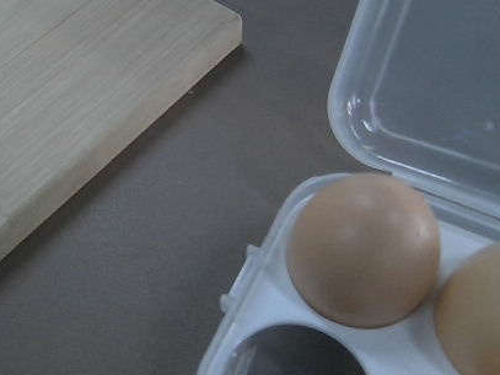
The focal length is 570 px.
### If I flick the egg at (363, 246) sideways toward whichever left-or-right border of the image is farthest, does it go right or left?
left

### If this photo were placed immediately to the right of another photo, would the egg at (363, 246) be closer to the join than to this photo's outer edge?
no

